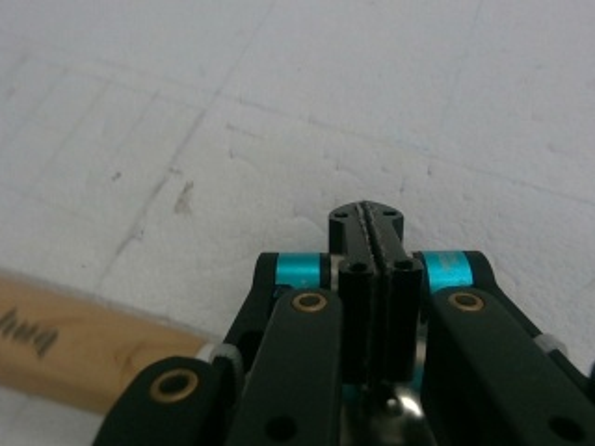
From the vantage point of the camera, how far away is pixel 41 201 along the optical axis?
12.9 cm

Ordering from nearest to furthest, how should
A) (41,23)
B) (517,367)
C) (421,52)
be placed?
(517,367), (421,52), (41,23)

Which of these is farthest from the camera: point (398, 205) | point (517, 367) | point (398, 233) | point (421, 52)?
point (421, 52)

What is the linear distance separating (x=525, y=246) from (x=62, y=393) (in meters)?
0.128

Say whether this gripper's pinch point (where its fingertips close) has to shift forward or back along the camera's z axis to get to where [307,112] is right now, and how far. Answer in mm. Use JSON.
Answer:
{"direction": "forward", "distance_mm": 22}

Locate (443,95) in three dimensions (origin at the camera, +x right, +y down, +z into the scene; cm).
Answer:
(4.9, -4.2, 13.2)

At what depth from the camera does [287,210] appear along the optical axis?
0.120 m

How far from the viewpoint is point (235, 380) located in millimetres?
65

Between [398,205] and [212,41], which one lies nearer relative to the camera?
[398,205]

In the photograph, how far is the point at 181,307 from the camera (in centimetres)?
11.2

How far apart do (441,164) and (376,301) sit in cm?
6.3

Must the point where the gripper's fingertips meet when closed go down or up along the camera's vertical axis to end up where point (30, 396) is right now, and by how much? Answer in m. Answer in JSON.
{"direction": "down", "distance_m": 0.036}

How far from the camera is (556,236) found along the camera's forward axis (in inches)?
4.32

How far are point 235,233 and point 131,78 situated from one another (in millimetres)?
73

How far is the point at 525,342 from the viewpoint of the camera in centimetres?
5.8

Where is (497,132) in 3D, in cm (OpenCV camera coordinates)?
(6.4, -2.9, 12.5)

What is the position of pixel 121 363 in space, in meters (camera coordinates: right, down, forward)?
(-0.039, 0.031, 0.091)

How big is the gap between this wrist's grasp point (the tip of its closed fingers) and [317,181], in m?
0.026

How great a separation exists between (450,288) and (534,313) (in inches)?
1.85

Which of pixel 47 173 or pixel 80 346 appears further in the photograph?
pixel 47 173

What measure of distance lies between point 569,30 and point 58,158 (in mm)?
182

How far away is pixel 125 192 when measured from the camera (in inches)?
5.02

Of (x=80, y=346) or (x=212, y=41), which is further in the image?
(x=212, y=41)

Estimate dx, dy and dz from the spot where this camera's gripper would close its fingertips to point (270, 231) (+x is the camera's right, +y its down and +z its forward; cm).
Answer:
(-2.3, -0.6, 0.6)

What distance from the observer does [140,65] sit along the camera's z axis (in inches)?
5.83

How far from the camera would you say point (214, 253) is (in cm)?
11.7
